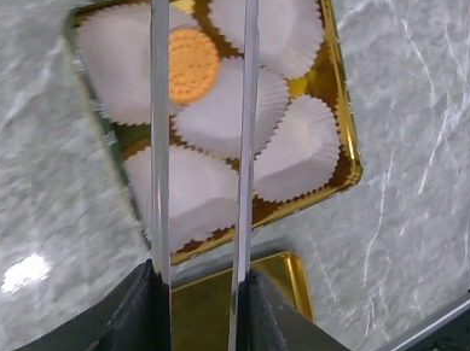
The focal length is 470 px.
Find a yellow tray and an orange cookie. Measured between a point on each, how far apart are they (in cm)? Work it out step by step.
Yellow tray: at (202, 302), depth ≈ 39.2 cm
Orange cookie: at (193, 58), depth ≈ 30.9 cm
Offset across the image ≈ 17.4 cm
Depth offset = 39.2 - 30.9 = 8.3 cm
Total distance = √(offset across the image² + depth offset²) = √(17.4² + 8.3²) = 19.3 cm
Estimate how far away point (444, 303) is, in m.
0.507
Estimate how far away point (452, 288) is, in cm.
50.6
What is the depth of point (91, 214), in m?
0.343
